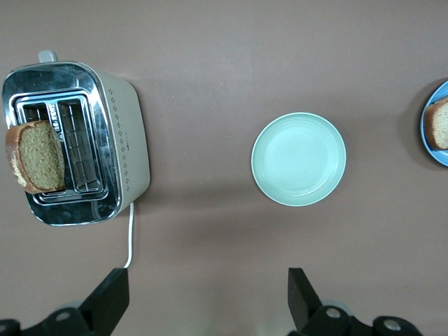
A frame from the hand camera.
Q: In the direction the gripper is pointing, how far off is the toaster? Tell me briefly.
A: Something like 10.9 inches.
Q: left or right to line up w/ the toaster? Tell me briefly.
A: Left, that's it.
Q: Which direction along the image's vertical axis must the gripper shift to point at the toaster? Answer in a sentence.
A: I'd say up.
